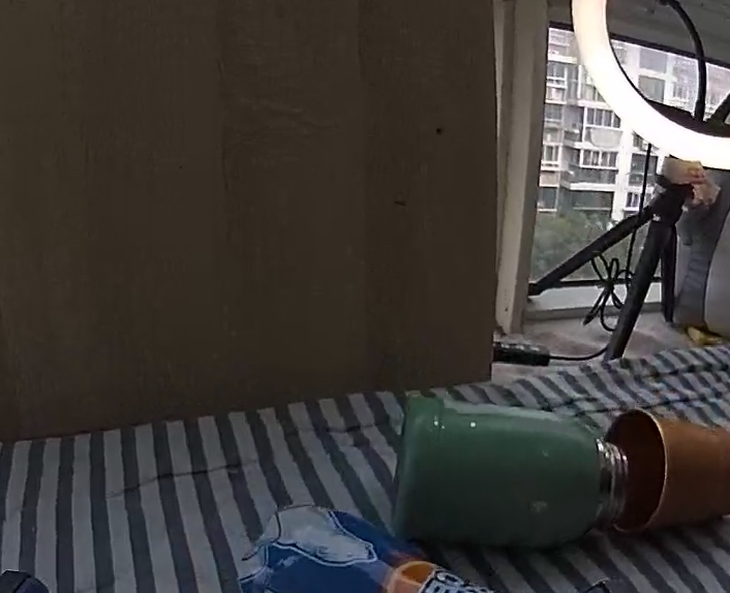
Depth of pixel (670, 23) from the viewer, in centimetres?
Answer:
52.0
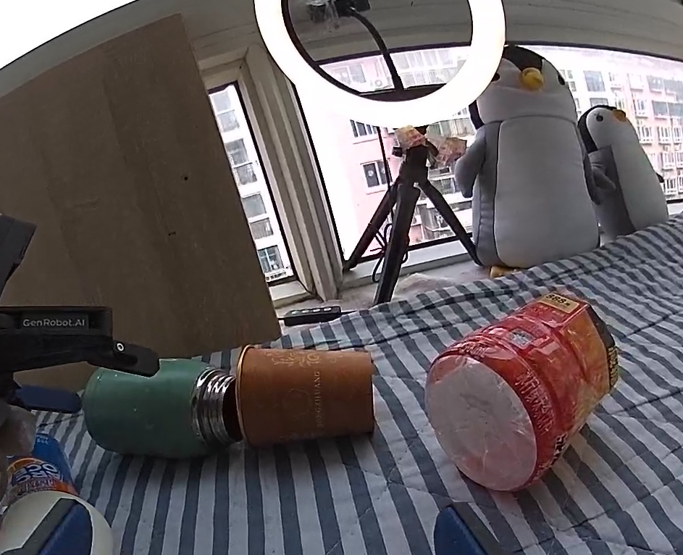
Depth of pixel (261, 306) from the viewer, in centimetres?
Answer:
50.1
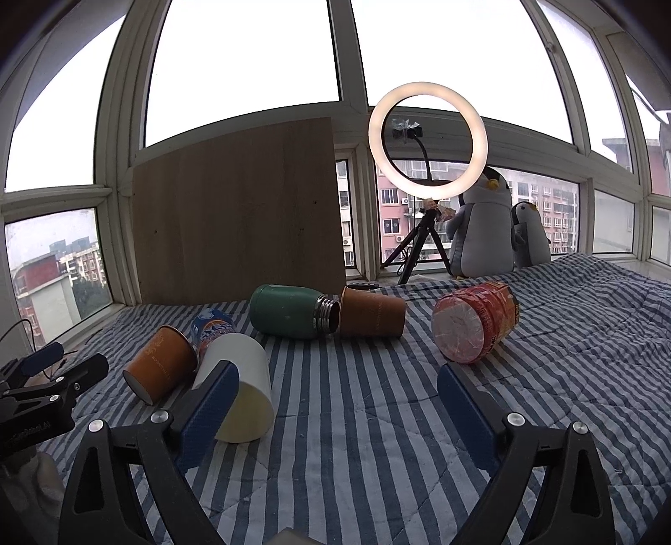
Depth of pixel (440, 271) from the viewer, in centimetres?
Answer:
66.2
